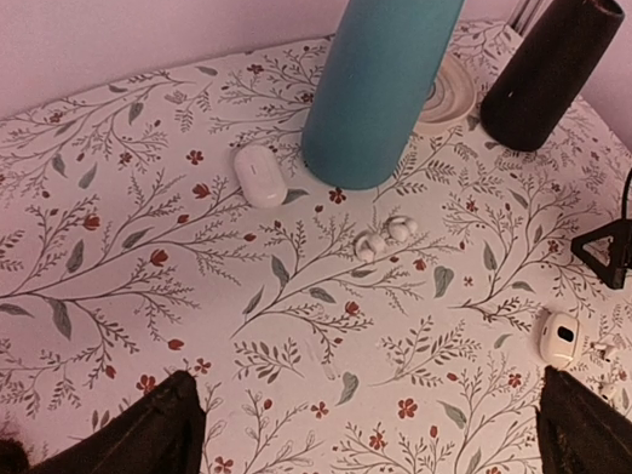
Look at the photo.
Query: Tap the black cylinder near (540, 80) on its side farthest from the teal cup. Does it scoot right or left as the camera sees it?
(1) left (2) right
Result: 1
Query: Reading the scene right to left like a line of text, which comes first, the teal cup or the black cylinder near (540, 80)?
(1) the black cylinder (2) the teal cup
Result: 1
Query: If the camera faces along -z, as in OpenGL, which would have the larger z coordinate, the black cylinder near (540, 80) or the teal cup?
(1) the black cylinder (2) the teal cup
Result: 2
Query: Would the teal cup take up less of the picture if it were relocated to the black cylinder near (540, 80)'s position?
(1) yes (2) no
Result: 1
